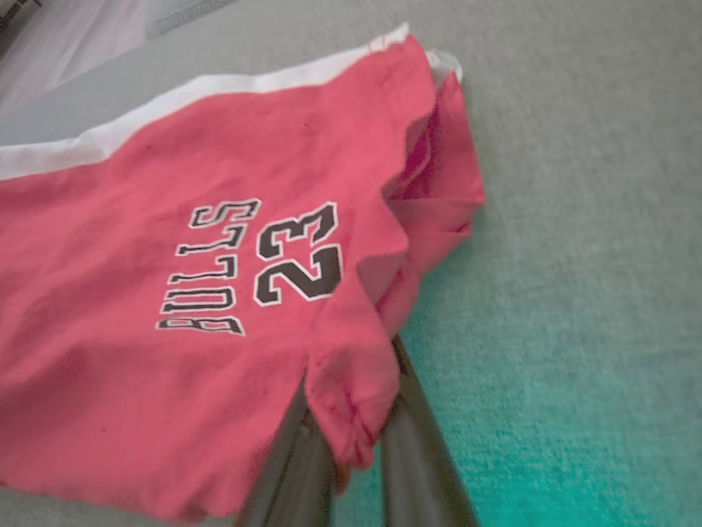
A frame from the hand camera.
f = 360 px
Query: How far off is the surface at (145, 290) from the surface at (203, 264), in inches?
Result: 0.9 in.
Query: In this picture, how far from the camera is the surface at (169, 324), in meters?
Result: 0.115 m.
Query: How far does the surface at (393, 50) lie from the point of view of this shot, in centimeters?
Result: 13.6 cm.
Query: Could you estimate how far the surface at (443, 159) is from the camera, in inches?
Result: 4.7 in.
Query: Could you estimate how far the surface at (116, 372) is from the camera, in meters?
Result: 0.114 m.
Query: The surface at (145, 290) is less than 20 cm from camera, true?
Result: Yep.
